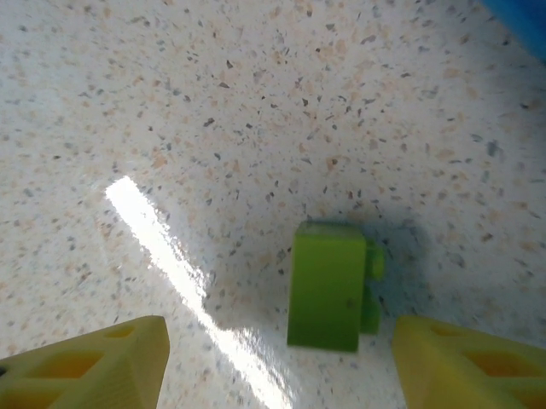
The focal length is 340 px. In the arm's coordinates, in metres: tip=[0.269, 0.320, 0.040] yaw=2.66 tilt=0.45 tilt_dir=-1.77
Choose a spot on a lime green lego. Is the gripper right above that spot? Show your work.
Lime green lego: at (334, 308)
Spot straight below the gripper: (279, 331)
Gap right in the image ~ 0.015 m
Gap up in the image ~ 0.008 m
Image right, in the arm's axes = (cos(yaw), sin(yaw)) = (cos(2.66), sin(2.66)) = (-0.886, 0.463)
Image up, in the arm's axes = (-sin(yaw), cos(yaw)) = (-0.463, -0.886)
Move = gap right * image right + gap up * image up = 0.015 * (-0.886, 0.463) + 0.008 * (-0.463, -0.886) = (-0.017, 0.000) m
Target = tip + move = (0.269, 0.320) + (-0.017, 0.000) = (0.252, 0.320) m
Distance to move = sqrt((-0.017)**2 + 0.000**2) = 0.017 m
Lined up (within 0.02 m)? 0.017 < 0.02, so yes
